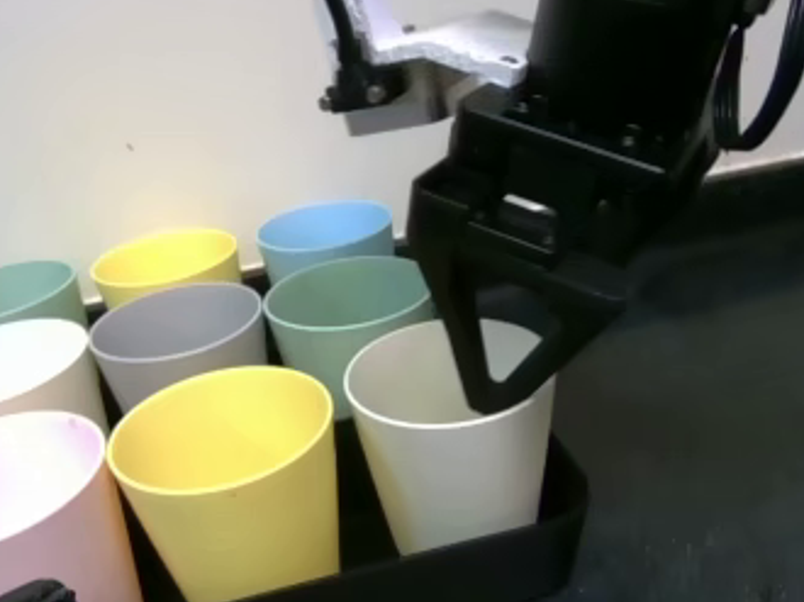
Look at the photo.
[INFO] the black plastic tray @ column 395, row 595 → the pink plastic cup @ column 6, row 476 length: 5.8 inches.
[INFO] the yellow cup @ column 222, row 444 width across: 2.5 inches.
